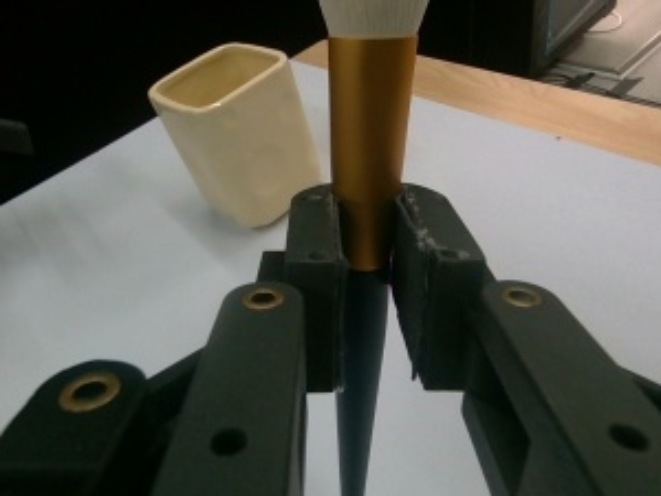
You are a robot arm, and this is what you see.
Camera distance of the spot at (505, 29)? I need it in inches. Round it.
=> Looks like 58 inches.
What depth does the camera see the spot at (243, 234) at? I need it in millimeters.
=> Close to 378 millimeters.
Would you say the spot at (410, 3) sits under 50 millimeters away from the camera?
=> no
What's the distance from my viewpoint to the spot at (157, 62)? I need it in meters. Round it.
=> Approximately 1.14 meters.
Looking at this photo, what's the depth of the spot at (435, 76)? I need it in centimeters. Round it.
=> I'd estimate 53 centimeters.
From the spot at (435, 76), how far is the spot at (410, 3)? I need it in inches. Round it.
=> Close to 19 inches.
